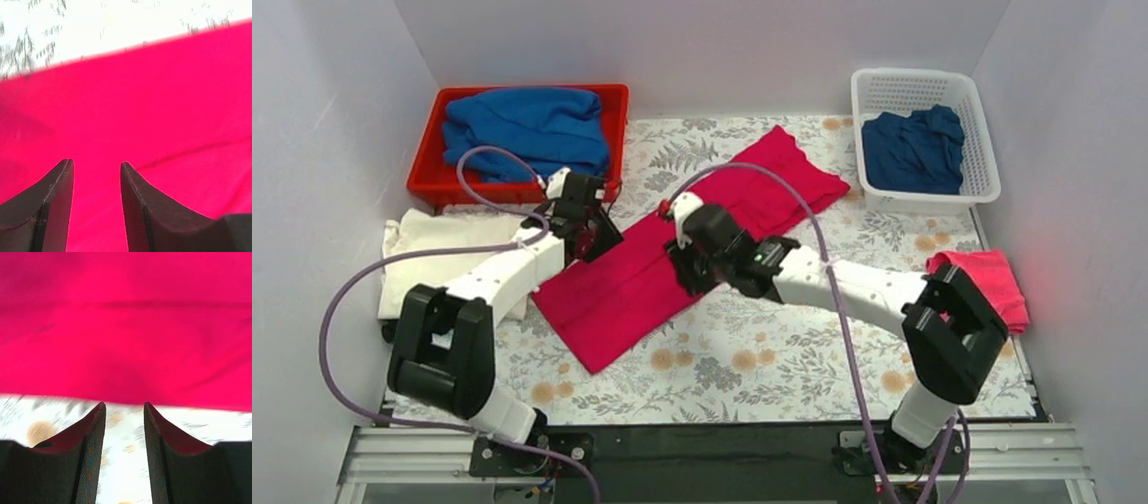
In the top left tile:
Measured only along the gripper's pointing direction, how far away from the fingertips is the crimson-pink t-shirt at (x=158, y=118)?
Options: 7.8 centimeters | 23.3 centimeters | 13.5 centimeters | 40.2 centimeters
7.8 centimeters
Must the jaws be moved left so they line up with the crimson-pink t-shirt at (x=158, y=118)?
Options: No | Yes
No
